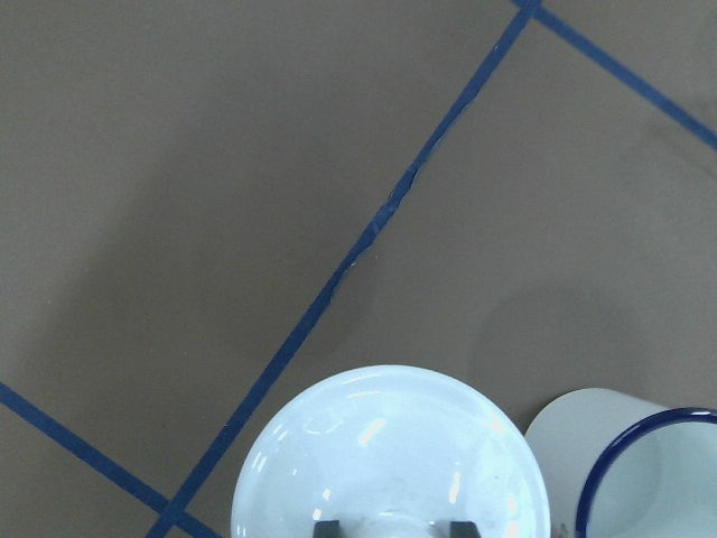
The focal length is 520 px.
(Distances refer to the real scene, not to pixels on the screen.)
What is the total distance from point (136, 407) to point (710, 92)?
427 mm

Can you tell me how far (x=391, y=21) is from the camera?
13.41 inches

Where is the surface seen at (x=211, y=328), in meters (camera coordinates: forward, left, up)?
(0.321, 0.091, -0.036)

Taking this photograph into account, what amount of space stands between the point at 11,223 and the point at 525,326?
0.328 m

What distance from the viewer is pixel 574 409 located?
0.299m

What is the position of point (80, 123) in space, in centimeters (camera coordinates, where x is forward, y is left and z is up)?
(32.6, 17.5, 9.3)

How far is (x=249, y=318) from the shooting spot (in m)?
0.323

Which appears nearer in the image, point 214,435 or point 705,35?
point 214,435

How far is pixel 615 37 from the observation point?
0.348 meters

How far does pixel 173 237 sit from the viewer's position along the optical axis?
1.064 ft

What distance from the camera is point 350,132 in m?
0.335

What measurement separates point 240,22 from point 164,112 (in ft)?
0.250

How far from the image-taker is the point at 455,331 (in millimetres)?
331

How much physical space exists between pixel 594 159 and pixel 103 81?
1.053 feet

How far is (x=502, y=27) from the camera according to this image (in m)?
0.344

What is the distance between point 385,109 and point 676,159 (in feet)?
0.645

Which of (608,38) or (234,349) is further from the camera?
(608,38)

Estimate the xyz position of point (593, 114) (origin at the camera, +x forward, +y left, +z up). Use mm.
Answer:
(345, -156, 104)

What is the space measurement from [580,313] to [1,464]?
1.205ft

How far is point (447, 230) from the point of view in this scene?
33.4 cm
